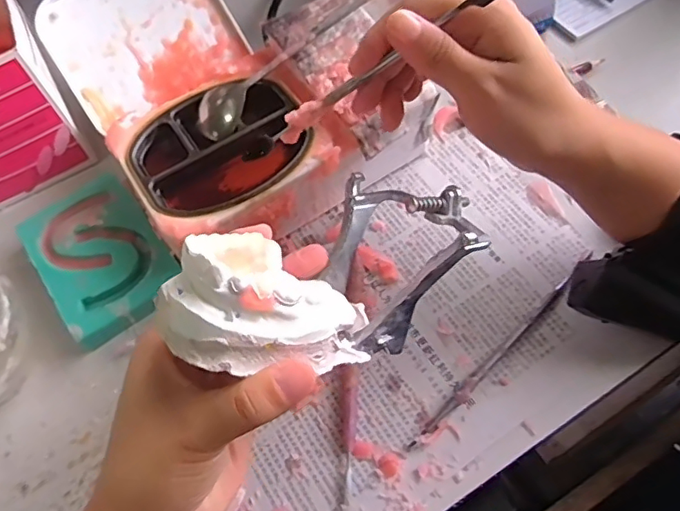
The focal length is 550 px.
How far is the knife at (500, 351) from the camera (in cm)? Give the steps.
Opposite edges: (566, 277), (408, 450)
Actual size across the view: about 14.0 cm
Apparent size = sqrt((566 - 408)^2 + (450 - 277)^2) = 234 px
Distance from the camera = focal length * actual size / apparent size = 550 * 14.0 / 234 = 32.9 cm
